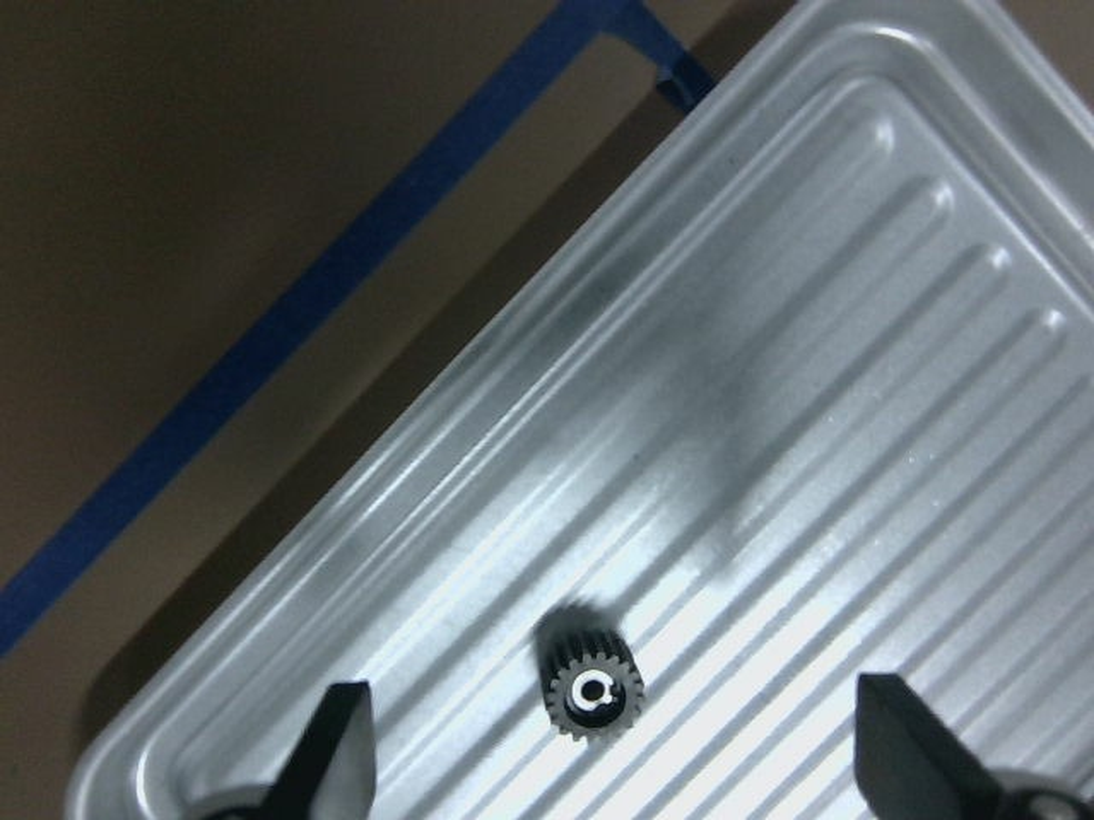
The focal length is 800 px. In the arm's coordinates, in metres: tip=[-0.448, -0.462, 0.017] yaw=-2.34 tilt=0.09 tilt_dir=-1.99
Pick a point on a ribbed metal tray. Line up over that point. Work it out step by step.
Ribbed metal tray: pixel (821, 342)
Spot straight below the gripper: (603, 679)
Offset right in the picture: about 0.050 m
Offset up in the picture: about 0.069 m
Picture right, in the arm's axes = (cos(yaw), sin(yaw)) = (cos(-2.34), sin(-2.34)) = (-0.696, -0.718)
Picture up, in the arm's axes = (-sin(yaw), cos(yaw)) = (0.718, -0.696)
Move = offset right * picture right + offset up * picture up = 0.050 * (-0.696, -0.718) + 0.069 * (0.718, -0.696) = (0.015, -0.084) m
Goal = tip + move = (-0.448, -0.462) + (0.015, -0.084) = (-0.433, -0.546) m
Length of the move = sqrt(0.015^2 + (-0.084)^2) = 0.085 m
Lined up already (within 0.02 m)? 0.085 >= 0.02, so no
